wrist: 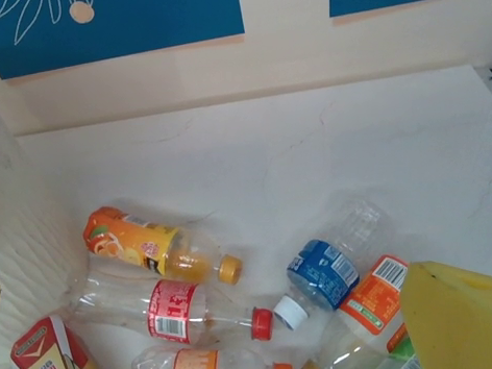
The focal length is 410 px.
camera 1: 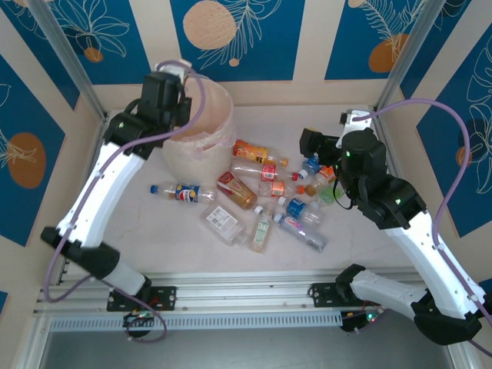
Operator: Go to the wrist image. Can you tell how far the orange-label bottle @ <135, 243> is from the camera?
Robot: 49.6 centimetres
